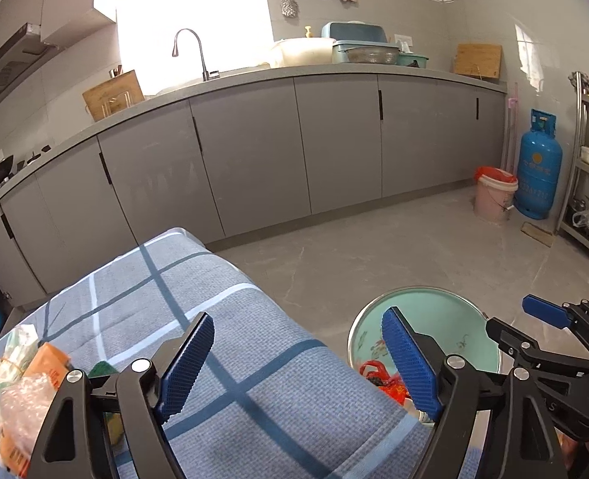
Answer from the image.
* **d(the pink bucket at x=494, y=197, pixel x=383, y=186):** 62.8 cm
* **pixel x=358, y=258 distance to camera:** 106.2 cm
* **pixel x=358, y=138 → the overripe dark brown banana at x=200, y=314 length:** not visible
* **3D dist pixel x=235, y=211 to pixel x=353, y=290:** 61.0 cm
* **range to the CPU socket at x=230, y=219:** not visible
